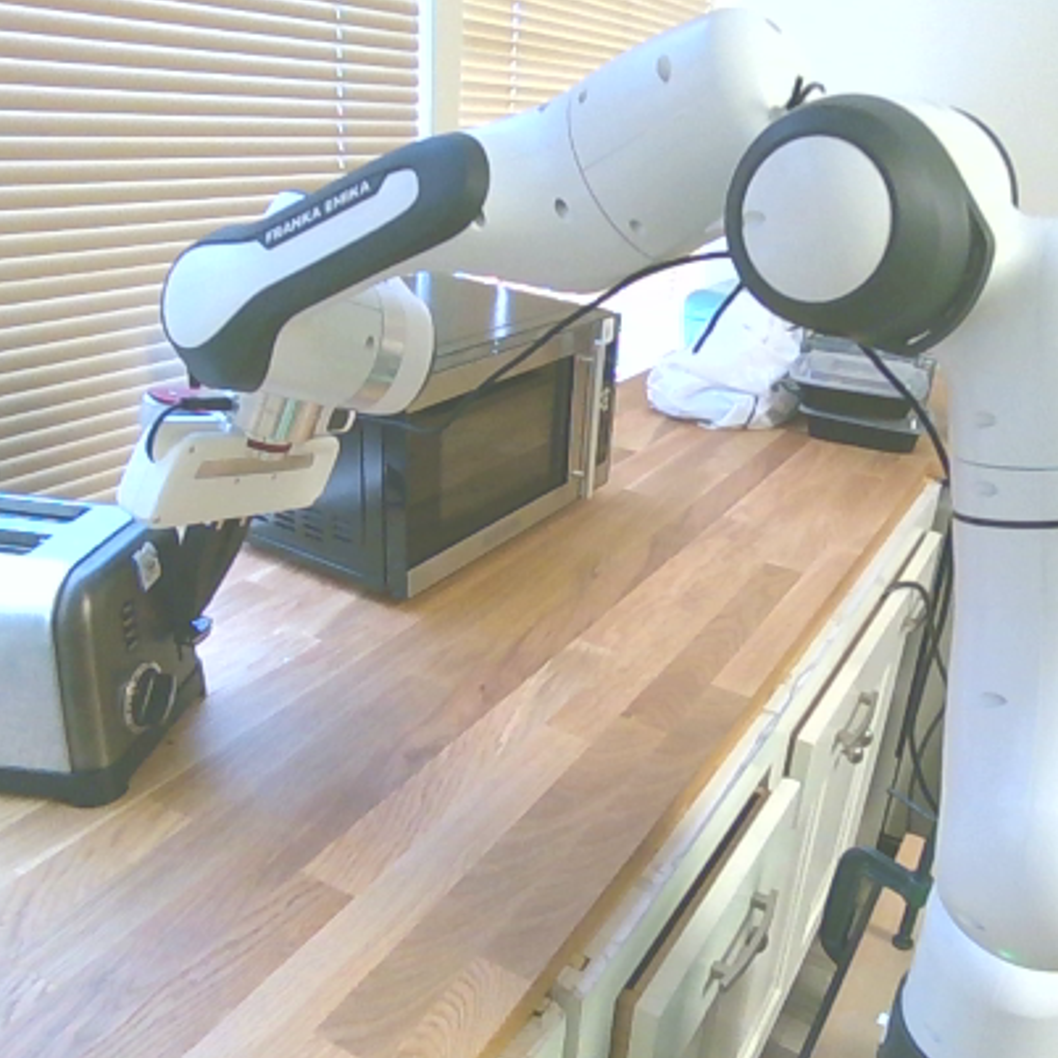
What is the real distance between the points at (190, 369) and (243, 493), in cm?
18.0
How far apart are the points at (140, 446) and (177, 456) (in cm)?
2.8
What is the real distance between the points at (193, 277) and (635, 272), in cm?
27.0
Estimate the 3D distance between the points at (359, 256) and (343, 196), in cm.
3.7
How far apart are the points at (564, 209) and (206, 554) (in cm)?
44.4
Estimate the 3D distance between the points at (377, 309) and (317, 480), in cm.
24.5
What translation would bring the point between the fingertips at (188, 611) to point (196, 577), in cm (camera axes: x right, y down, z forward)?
1.8, -2.8, -2.5
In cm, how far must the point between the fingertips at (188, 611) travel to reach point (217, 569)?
4.6
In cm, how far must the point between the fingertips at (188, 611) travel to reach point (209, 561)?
5.7
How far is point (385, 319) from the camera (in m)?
0.700
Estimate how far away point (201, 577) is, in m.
0.829
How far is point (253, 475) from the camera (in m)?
0.814
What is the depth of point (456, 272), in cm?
59.1
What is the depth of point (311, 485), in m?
0.894
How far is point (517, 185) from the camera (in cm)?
55.7
